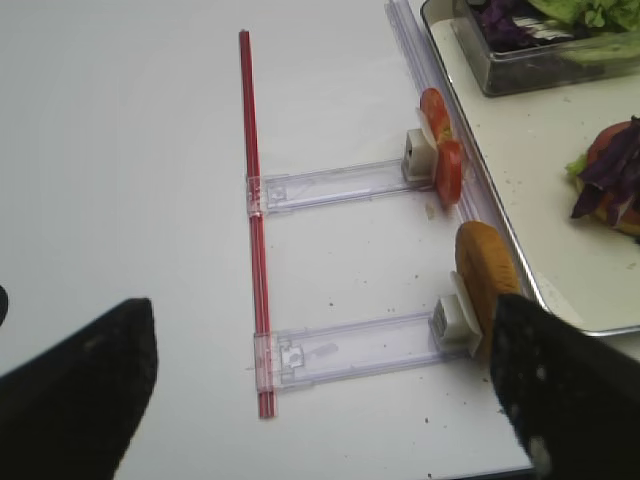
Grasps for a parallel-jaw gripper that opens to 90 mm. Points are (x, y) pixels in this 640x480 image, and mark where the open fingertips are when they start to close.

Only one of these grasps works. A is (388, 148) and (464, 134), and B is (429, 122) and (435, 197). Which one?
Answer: A

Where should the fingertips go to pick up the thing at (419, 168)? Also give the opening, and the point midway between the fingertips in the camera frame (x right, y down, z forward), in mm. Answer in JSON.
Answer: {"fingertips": [[390, 167], [473, 141]], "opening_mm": 68, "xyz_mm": [86, -48, 379]}

